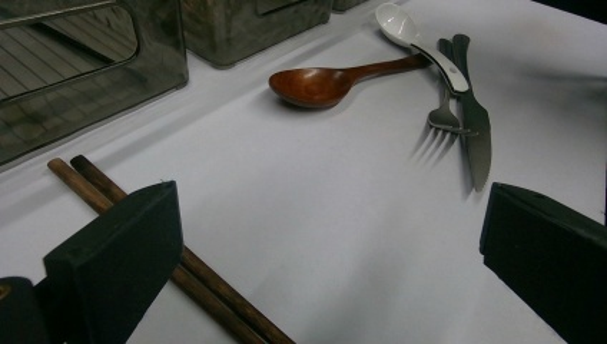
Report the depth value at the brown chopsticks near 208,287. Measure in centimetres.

Roughly 12.8 cm from the viewpoint.

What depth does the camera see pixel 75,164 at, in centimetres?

Close to 15.6 cm.

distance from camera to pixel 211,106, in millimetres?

Approximately 205 mm.

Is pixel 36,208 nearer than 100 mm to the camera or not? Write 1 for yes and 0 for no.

0

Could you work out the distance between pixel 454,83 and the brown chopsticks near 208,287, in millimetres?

approx 230 mm

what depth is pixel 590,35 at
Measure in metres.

I'd say 0.394 m.

